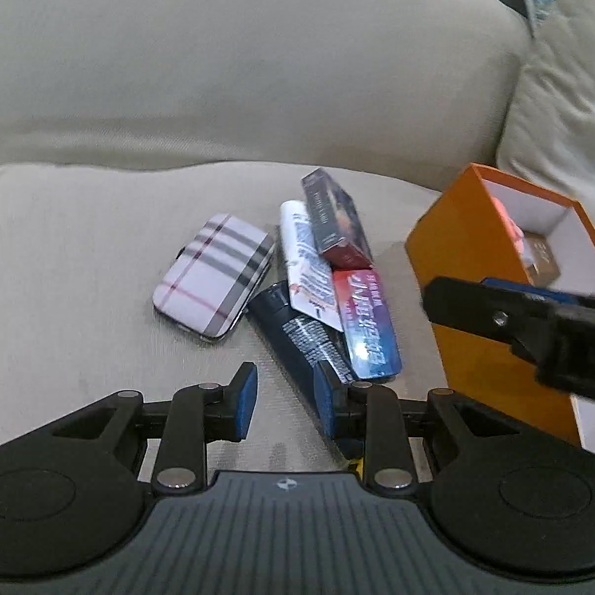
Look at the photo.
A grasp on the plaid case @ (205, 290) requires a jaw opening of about 5.9 cm.
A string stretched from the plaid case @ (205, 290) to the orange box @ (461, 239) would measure 20.4 cm.
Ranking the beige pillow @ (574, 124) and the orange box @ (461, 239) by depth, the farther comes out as the beige pillow.
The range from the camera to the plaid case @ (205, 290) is 24.6 cm.
